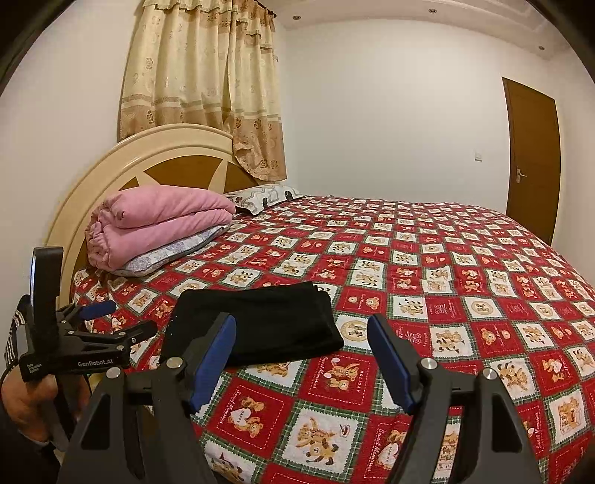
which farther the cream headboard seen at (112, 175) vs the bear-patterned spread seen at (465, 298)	cream headboard
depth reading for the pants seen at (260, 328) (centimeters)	33
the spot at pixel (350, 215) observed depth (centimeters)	108
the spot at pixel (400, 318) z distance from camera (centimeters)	38
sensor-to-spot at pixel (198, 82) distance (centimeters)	99
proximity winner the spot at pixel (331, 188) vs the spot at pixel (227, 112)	spot at pixel (227, 112)
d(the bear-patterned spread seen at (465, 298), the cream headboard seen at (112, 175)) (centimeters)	128
